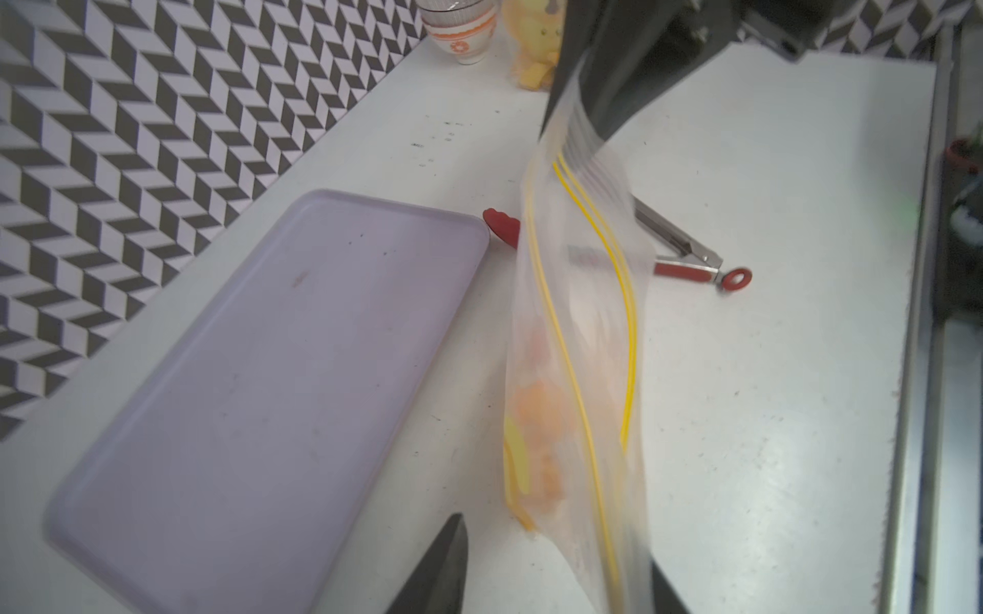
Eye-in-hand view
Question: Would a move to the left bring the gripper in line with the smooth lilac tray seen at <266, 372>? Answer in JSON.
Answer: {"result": true}

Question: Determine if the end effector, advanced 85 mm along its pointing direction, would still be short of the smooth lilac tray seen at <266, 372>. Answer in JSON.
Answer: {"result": true}

